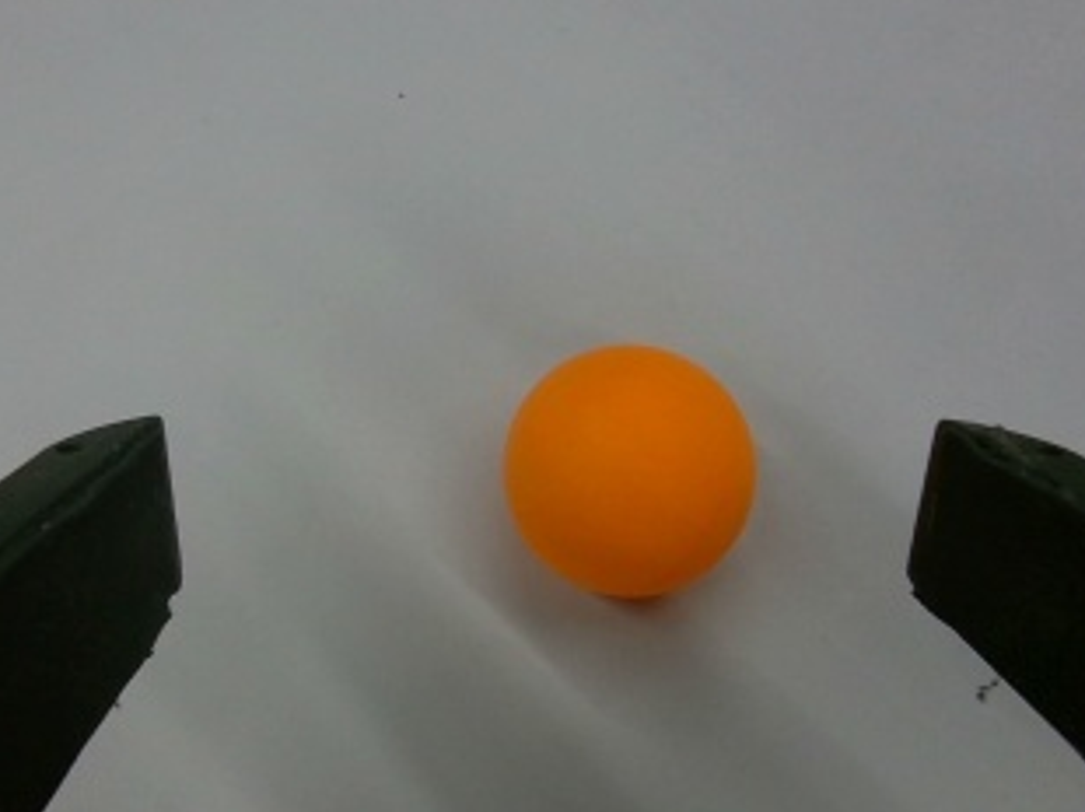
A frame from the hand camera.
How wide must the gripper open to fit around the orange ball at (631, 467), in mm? Something like 37 mm.
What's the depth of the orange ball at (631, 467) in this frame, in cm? Approximately 10.7 cm.
